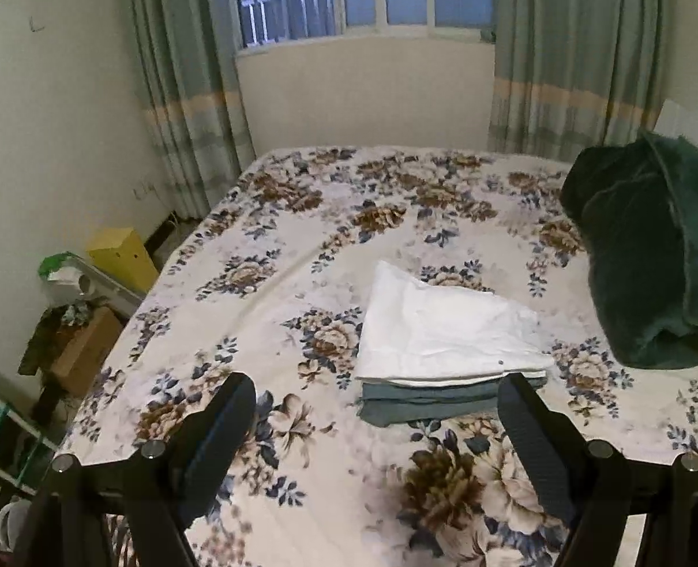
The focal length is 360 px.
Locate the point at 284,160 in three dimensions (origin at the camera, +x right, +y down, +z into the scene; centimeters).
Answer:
(-29.2, -54.6, 149.5)

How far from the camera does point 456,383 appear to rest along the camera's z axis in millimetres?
515

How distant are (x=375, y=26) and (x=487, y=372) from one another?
166.5 cm

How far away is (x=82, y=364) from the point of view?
1119 millimetres

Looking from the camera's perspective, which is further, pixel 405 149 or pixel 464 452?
pixel 405 149

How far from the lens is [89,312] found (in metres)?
1.23

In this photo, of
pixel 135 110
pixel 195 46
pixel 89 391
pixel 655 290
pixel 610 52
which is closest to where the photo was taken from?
pixel 655 290

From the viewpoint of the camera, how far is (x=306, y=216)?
3.721 feet

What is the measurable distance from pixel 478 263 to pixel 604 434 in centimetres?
54.3

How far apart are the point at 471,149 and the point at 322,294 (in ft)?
3.87

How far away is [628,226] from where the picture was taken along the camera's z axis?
64.8 cm

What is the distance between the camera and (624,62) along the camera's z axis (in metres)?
0.96

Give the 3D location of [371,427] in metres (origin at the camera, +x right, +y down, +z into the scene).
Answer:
(0.038, 0.263, 0.610)

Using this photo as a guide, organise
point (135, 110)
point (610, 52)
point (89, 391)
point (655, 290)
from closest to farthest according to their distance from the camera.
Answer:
1. point (655, 290)
2. point (89, 391)
3. point (610, 52)
4. point (135, 110)

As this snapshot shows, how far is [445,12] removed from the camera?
1275 millimetres

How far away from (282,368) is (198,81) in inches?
61.07

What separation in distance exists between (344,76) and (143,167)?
125.7cm

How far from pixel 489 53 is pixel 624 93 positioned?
666 mm

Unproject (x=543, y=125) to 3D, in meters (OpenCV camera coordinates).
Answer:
(0.886, -0.736, 1.343)

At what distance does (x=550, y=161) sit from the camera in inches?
50.54

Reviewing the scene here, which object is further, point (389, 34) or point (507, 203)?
point (389, 34)

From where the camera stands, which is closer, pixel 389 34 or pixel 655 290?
pixel 655 290

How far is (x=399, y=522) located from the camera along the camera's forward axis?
1.562 ft
